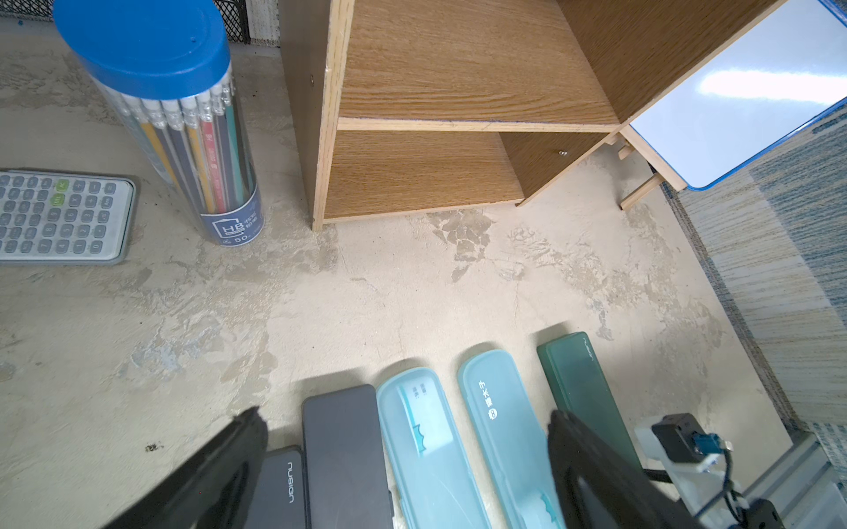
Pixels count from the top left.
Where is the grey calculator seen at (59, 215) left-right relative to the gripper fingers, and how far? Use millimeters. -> left: 312
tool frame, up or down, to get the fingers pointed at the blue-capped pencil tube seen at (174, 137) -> up
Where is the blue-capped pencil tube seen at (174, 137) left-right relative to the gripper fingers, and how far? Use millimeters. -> left: 136
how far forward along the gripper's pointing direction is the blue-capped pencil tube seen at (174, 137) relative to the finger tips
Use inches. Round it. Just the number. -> 5
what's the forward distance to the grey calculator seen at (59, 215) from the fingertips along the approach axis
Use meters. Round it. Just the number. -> 0.19
